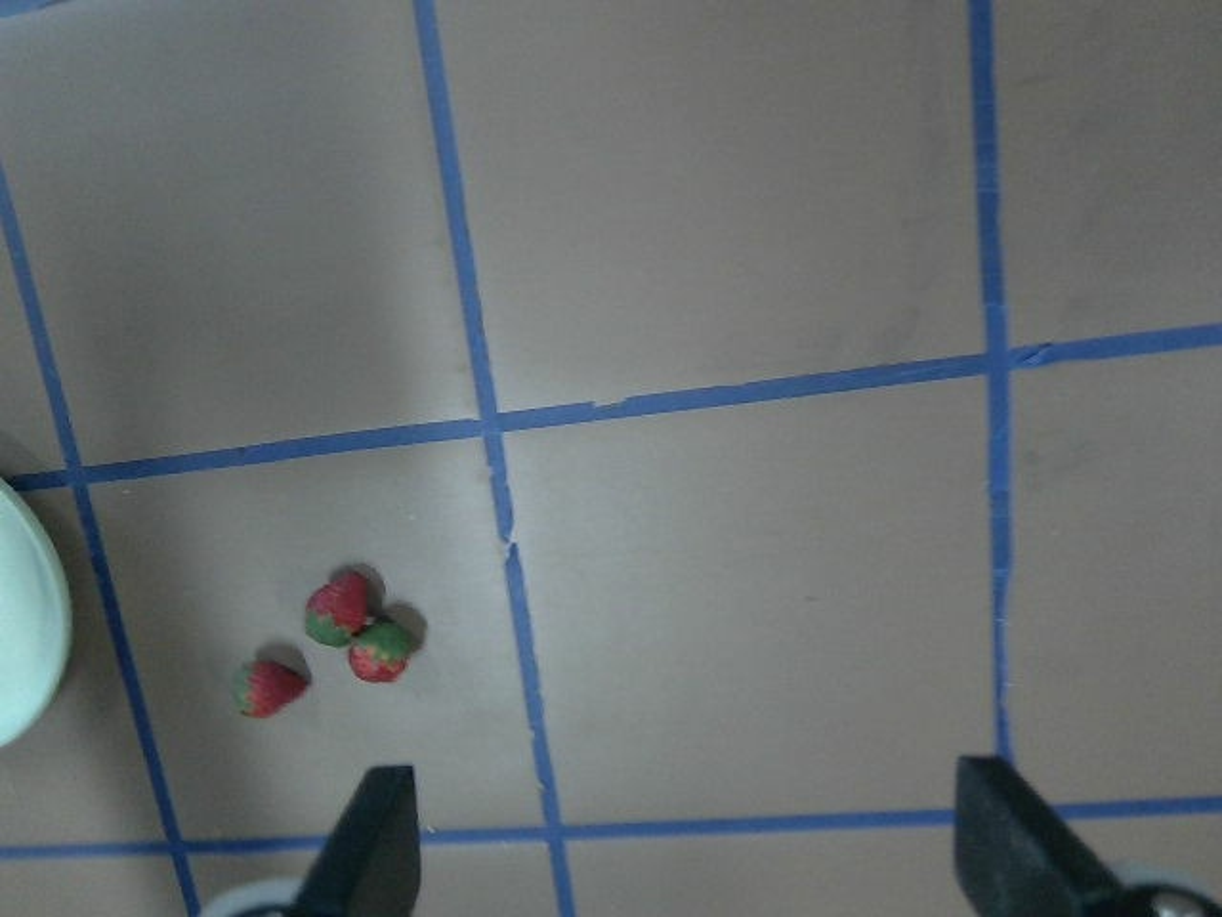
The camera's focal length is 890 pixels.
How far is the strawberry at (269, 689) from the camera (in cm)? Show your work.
Physical span ~ 3.6 cm
Edges: (233, 689), (304, 689)
Span in pixels = 304 - 233 = 71 px
Distance = focal length * physical span / span in pixels = 890 * 3.6 / 71 = 45.1 cm
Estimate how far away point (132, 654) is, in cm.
50.6
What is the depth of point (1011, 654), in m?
0.442
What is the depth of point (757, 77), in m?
0.393
